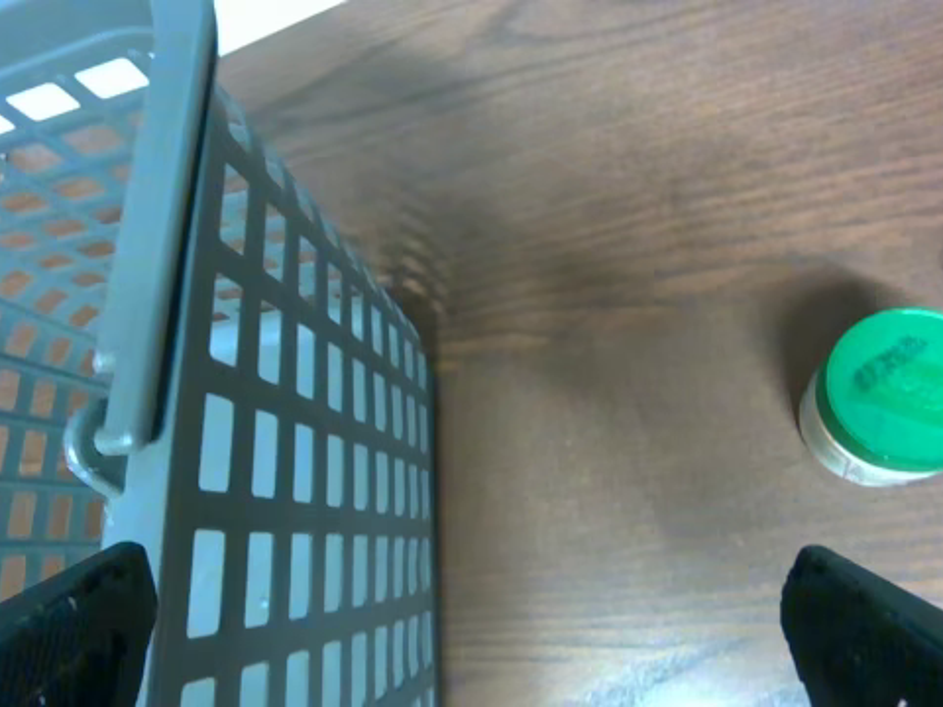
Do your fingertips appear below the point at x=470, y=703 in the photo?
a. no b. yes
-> a.
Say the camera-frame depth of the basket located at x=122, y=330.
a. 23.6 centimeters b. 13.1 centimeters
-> b.
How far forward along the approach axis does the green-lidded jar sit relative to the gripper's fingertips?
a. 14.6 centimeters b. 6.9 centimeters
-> a.
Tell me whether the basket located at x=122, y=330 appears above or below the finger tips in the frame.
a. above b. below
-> a.
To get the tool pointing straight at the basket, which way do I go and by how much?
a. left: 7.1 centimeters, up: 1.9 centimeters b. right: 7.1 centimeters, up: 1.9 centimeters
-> a.
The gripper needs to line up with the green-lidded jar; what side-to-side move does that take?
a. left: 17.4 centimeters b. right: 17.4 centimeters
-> b.
